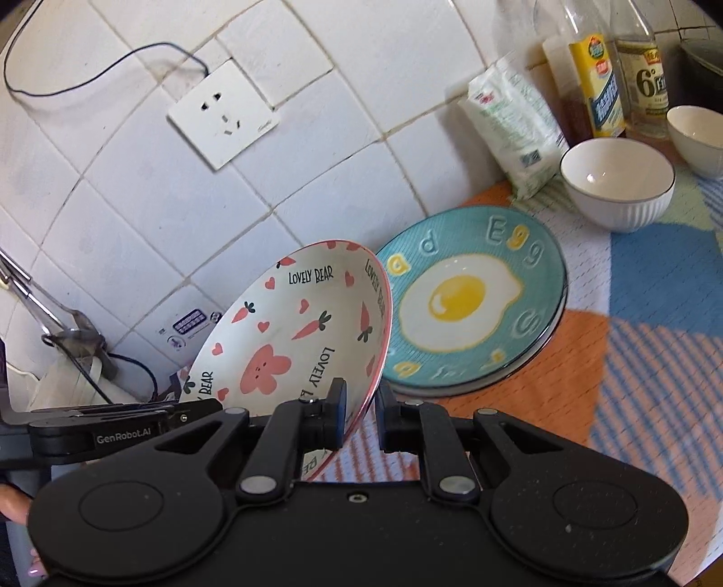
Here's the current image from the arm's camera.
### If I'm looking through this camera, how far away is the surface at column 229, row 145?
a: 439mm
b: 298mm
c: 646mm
b

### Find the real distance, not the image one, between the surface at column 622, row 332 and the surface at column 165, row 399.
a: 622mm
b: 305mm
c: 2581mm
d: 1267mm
a

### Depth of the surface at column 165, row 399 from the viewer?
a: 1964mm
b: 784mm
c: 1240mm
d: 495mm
d

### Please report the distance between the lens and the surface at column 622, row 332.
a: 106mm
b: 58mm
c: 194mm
c

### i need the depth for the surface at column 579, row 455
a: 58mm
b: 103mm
a

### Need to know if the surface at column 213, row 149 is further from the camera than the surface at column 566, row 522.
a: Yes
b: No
a

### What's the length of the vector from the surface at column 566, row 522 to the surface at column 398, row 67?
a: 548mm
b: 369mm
b

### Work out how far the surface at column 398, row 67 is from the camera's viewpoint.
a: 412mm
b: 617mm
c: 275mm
c

